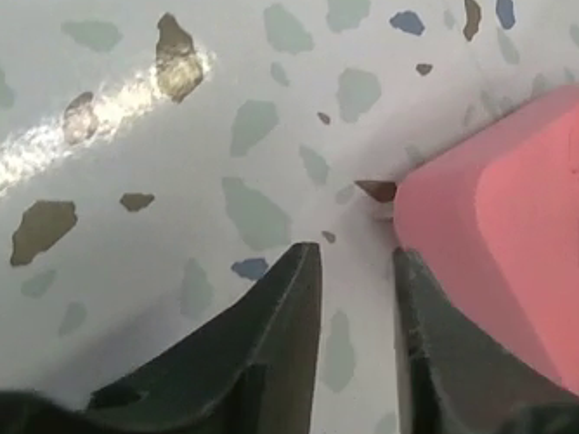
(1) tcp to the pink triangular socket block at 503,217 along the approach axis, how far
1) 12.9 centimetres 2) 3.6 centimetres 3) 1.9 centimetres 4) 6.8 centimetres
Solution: 2)
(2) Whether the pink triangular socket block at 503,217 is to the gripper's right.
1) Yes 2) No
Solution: 1)
